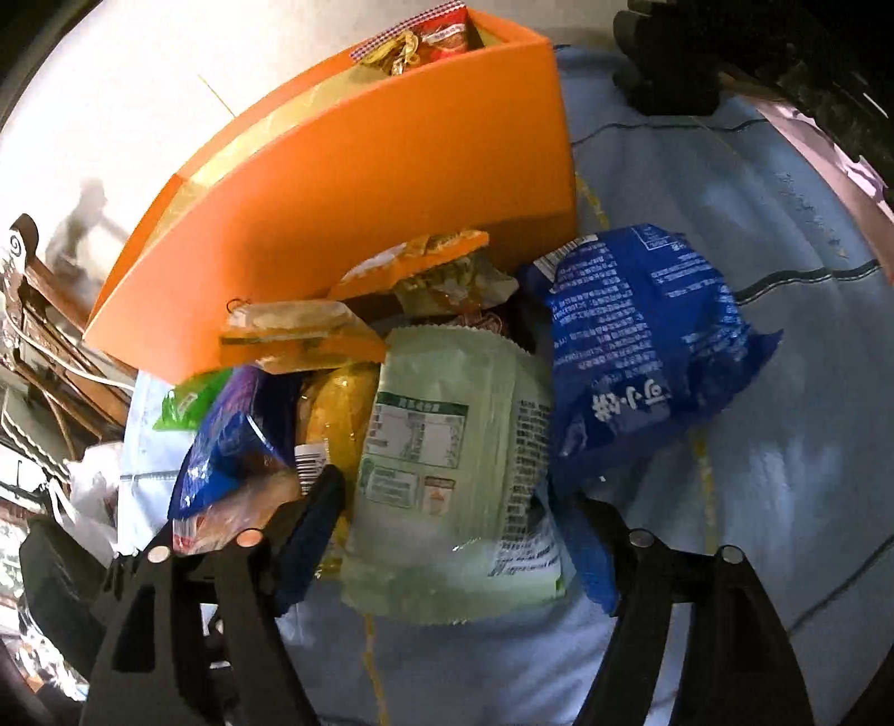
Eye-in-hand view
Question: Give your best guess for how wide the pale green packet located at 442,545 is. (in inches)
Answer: 2.4 inches

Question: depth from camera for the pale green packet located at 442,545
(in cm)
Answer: 10.0 centimetres

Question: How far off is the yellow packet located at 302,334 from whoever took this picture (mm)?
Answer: 108 millimetres

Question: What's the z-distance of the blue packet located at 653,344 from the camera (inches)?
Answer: 3.9 inches

